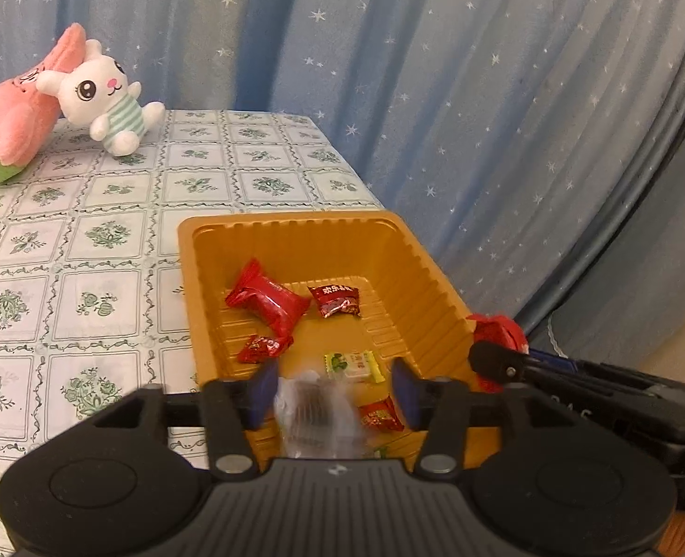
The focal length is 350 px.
Input: Find the distance between the point at column 159, row 63 and the camera. (in mm)
Output: 557 mm
Input: Please tell me the depth of the point at column 528, row 220 as seen from the camera. (in mm)
Output: 998 mm
Input: Depth of the point at column 528, row 65 from the viewer (mm)?
Output: 608 mm
